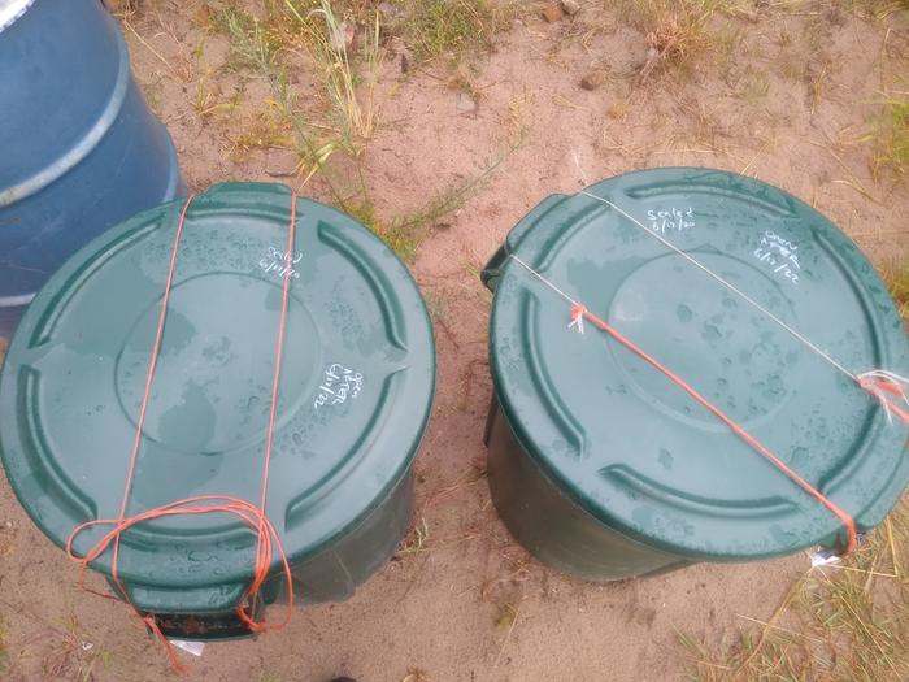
[request] Could you tell me whether the barrel lid center circle near (217, 364) would fit into a gap 10cm wide?
[reply] No.
[request] Tell me the distance from the camera to the barrel lid center circle near (217, 364).
[reply] It's 121cm away.
[request] How far away from the viewer does the orange rope near (199, 502) sit?
[reply] It's roughly 115cm from the lens.
